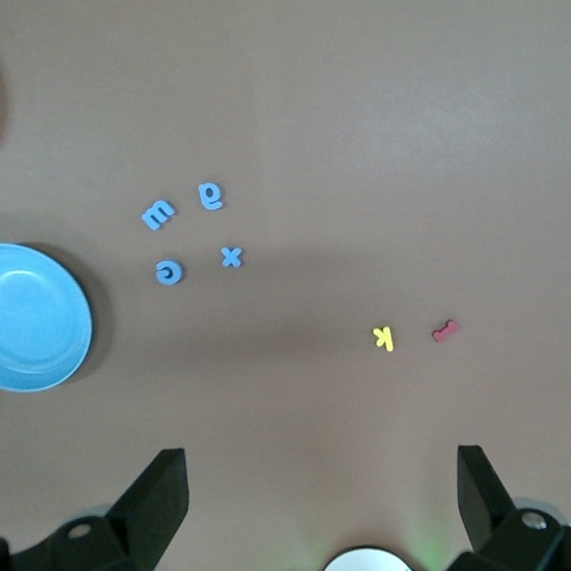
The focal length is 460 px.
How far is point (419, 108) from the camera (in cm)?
54.9
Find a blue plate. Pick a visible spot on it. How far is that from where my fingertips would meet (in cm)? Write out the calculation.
Where the fingertips would meet: pixel (322, 455), depth ≈ 16.4 cm
Blue plate: pixel (31, 326), depth ≈ 60.7 cm
Ahead = object depth − fingertip depth = 60.7 − 16.4 = 44.3 cm
Right of the fingertips ≈ -41.6 cm
Down from the fingertips ≈ -0.8 cm
Straight-line distance = √(ahead² + right² + down²) = √(44.3² + (-41.6)² + (-0.8)²) = 60.8 cm
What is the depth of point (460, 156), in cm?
56.1
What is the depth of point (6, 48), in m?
0.538
